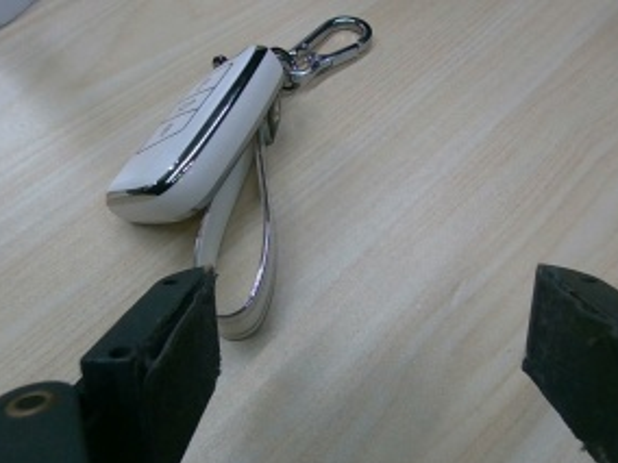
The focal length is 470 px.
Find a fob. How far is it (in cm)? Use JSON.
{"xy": [166, 185], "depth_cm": 13.1}
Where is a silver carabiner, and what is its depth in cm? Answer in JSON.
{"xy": [307, 64], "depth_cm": 18.4}
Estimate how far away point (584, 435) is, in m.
0.079
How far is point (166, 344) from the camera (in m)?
0.073
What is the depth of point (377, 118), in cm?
17.5
